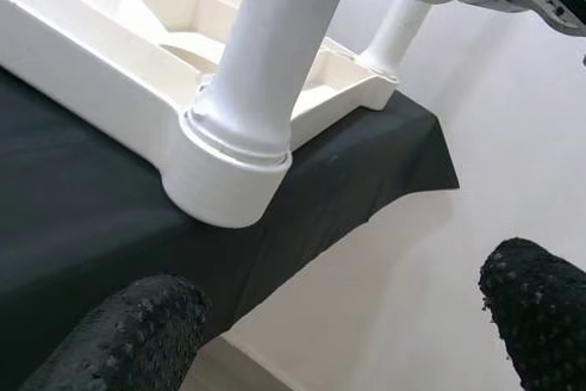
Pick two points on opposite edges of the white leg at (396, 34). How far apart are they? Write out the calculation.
Physical size ~ 3.8 cm
Endpoints: (380, 26), (411, 42)
Size in the image = sqrt((411 - 380)**2 + (42 - 26)**2) = 35 px
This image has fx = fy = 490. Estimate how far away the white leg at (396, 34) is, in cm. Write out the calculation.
Distance from the camera = focal length * physical size / size in the image = 490 * 3.8 / 35 = 53.2 cm
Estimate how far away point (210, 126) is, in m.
0.228
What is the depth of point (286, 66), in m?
0.225
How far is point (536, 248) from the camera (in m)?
0.095
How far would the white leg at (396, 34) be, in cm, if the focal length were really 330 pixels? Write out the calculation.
Distance from the camera = focal length * physical size / size in the image = 330 * 3.8 / 35 = 35.8 cm
